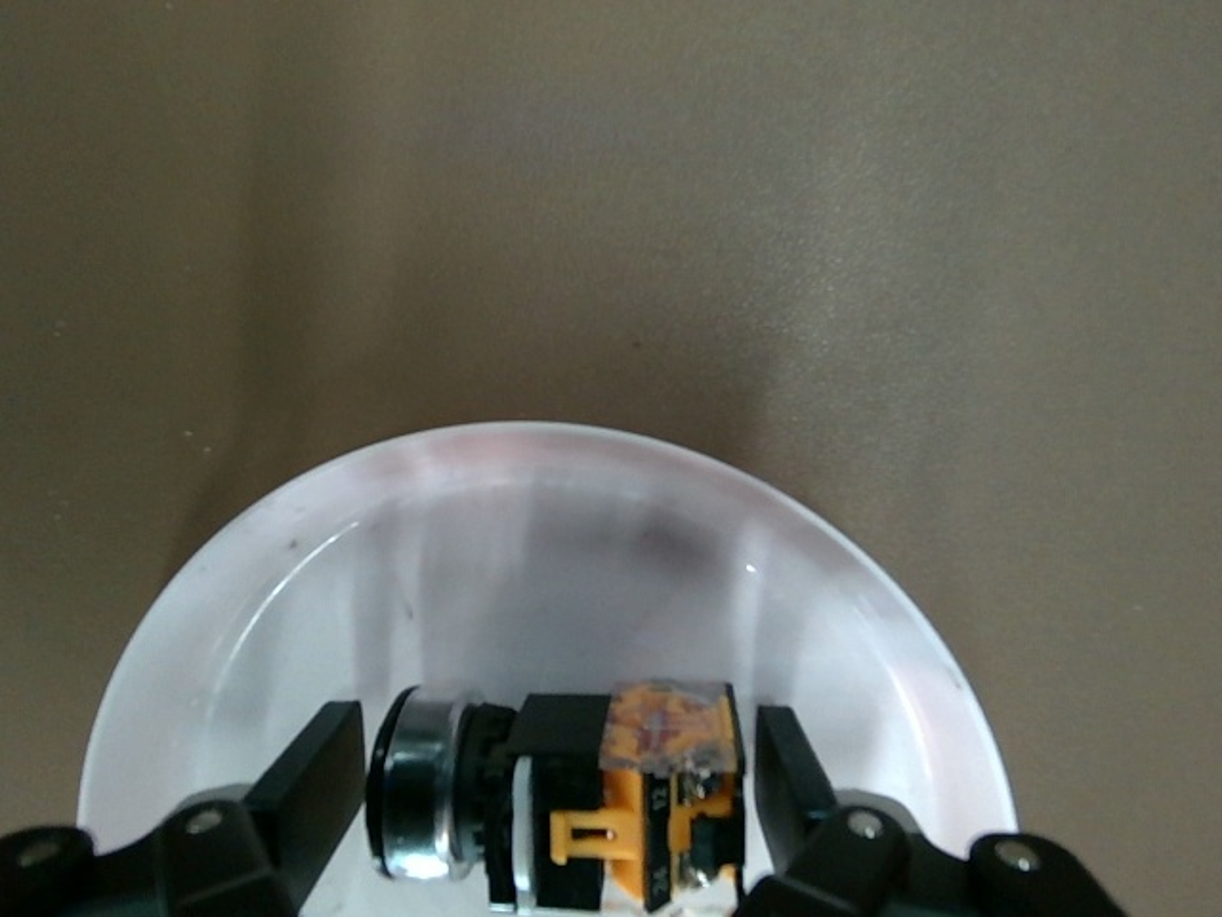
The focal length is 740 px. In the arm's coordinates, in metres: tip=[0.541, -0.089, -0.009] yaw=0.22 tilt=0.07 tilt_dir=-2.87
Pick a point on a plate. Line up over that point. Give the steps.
Plate: pixel (575, 537)
Spot straight below the gripper: (567, 730)
Offset right in the image ≈ 0.004 m
Offset up in the image ≈ 0.045 m
Image right, in the arm's axes = (cos(yaw), sin(yaw)) = (cos(0.22), sin(0.22)) = (0.976, 0.218)
Image up, in the arm's axes = (-sin(yaw), cos(yaw)) = (-0.218, 0.976)
Move = offset right × image right + offset up × image up = 0.004 × (0.976, 0.218) + 0.045 × (-0.218, 0.976) = (-0.006, 0.045) m
Goal = tip + move = (0.541, -0.089) + (-0.006, 0.045) = (0.535, -0.044) m
Distance to move = √((-0.006)² + 0.045²) = 0.045 m
Lined up already (within 0.02 m)? 0.045 ≥ 0.02, so no
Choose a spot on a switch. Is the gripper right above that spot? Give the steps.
Switch: pixel (631, 805)
Spot straight below the gripper: (567, 730)
Offset right in the image ≈ 0.016 m
Offset up in the image ≈ 0.007 m (as if seen from straight overhead; perspective puts the point's pixel below the landing spot)
Image right, in the arm's axes = (cos(yaw), sin(yaw)) = (cos(0.22), sin(0.22)) = (0.976, 0.218)
Image up, in the arm's axes = (-sin(yaw), cos(yaw)) = (-0.218, 0.976)
Move = offset right × image right + offset up × image up = 0.016 × (0.976, 0.218) + 0.007 × (-0.218, 0.976) = (0.014, 0.010) m
Goal = tip + move = (0.541, -0.089) + (0.014, 0.010) = (0.555, -0.079) m
Distance to move = √(0.014² + 0.010²) = 0.017 m
Lined up (within 0.02 m)? 0.017 < 0.02, so yes
